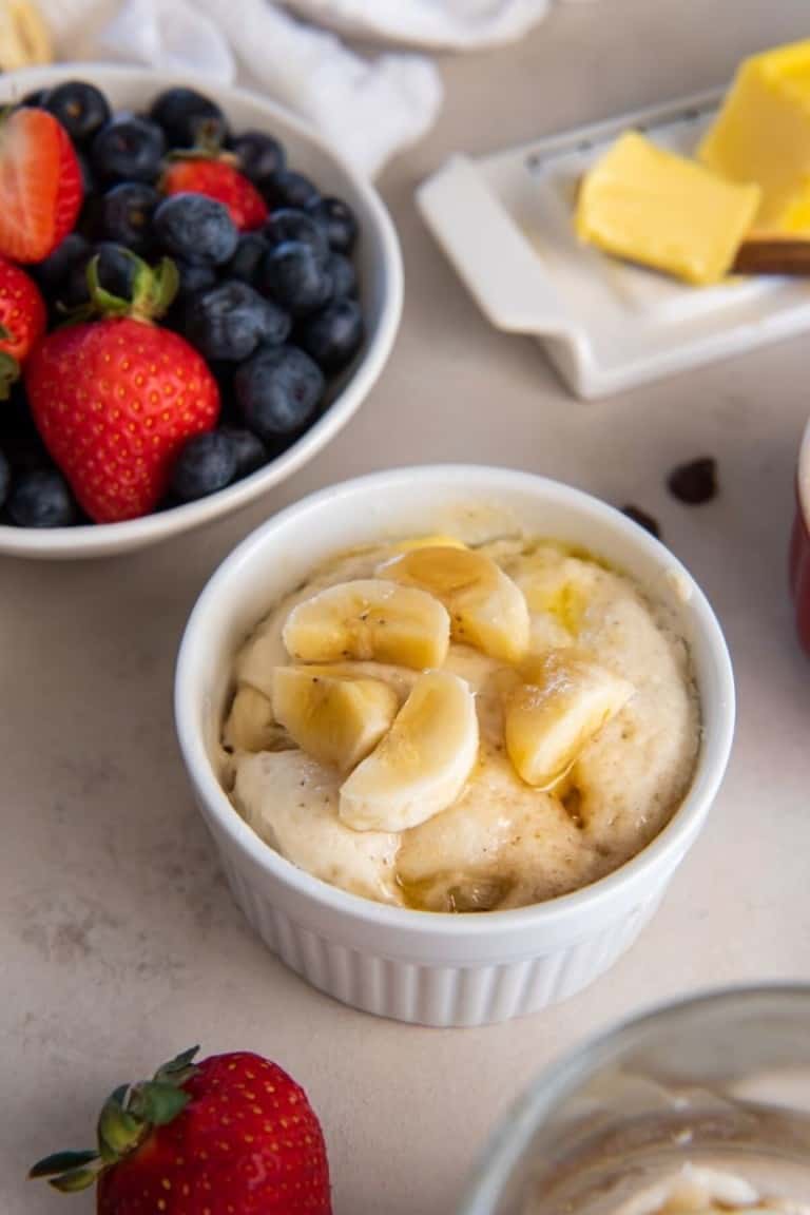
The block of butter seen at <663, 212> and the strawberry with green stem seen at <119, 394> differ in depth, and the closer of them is the strawberry with green stem.
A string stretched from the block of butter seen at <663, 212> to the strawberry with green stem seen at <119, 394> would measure 5.4 in.
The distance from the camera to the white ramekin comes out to 13.3 in.
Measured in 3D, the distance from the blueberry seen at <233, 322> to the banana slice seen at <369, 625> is 2.9 in.
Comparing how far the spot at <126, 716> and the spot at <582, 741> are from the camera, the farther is the spot at <126, 716>.
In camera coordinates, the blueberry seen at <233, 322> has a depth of 15.6 in.
